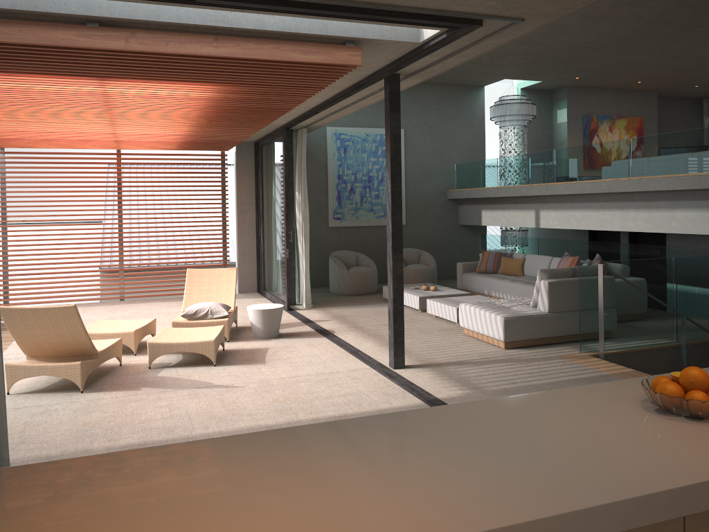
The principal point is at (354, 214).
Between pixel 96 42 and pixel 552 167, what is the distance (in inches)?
317

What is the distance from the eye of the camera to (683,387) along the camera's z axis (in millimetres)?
2085

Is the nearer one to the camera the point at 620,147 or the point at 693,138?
the point at 693,138

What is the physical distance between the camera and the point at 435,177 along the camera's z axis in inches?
527

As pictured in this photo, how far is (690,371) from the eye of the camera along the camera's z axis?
2069mm

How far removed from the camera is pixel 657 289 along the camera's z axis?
276 inches

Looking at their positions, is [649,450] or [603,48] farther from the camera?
[603,48]

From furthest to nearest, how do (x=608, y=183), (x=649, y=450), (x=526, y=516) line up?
(x=608, y=183) → (x=649, y=450) → (x=526, y=516)

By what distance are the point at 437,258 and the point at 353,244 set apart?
6.50ft

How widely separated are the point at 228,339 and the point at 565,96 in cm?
1000

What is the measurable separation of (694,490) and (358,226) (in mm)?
11259

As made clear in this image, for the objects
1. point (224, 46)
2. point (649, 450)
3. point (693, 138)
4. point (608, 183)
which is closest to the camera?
point (649, 450)

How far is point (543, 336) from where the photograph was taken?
6.97m

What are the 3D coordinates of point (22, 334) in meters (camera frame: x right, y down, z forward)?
(-3.05, 1.10, 5.62)

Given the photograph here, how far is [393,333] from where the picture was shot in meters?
6.10

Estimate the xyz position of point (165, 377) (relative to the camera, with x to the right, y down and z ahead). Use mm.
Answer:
(-1865, 1606, 6049)

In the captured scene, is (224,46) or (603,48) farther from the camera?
(603,48)

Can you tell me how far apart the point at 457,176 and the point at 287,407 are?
9.17m

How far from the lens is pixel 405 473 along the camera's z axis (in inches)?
65.4

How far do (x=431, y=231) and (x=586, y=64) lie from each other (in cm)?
457

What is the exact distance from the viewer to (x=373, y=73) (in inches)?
238

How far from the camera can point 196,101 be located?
21.0ft

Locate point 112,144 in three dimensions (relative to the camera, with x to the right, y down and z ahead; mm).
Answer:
(-4071, -1180, 10294)
